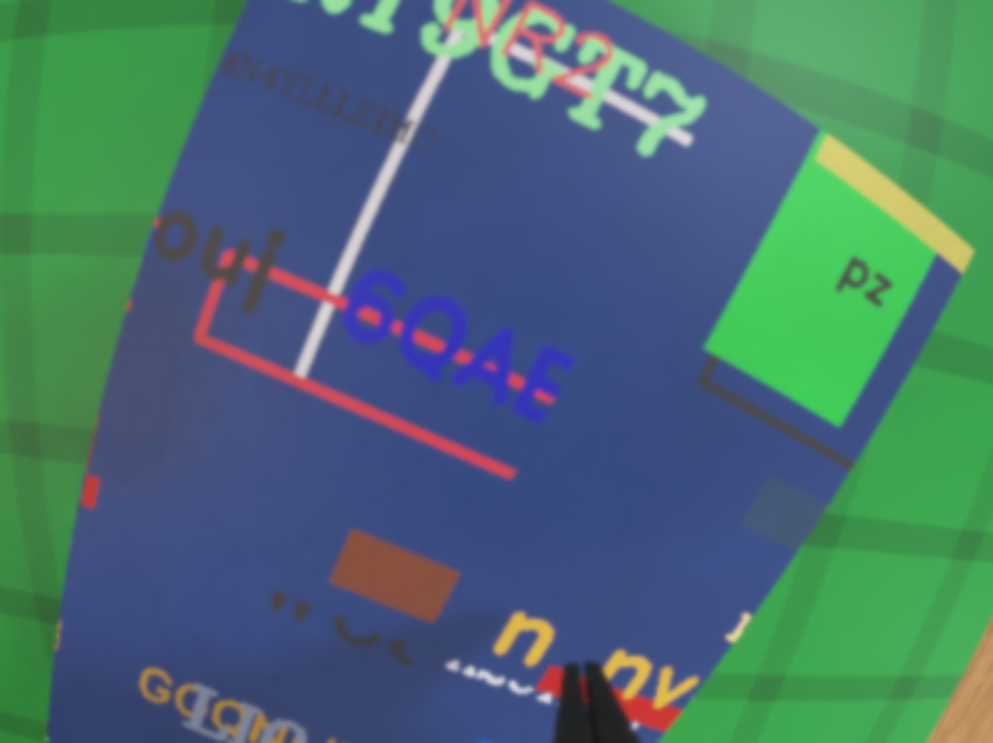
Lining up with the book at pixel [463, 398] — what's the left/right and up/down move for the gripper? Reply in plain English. 1.8 centimetres left and 3.5 centimetres up, roughly.
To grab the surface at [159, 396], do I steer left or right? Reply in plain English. Confirmed: left.
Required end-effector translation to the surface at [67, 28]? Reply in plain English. It needs 10.0 centimetres left, 11.1 centimetres up and 4.9 centimetres forward.
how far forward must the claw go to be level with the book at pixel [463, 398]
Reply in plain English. Estimated 2.5 centimetres.
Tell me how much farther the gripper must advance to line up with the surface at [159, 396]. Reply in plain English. Looks like 2.3 centimetres.
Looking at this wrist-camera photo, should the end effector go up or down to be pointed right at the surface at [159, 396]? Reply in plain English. Needs to go up.
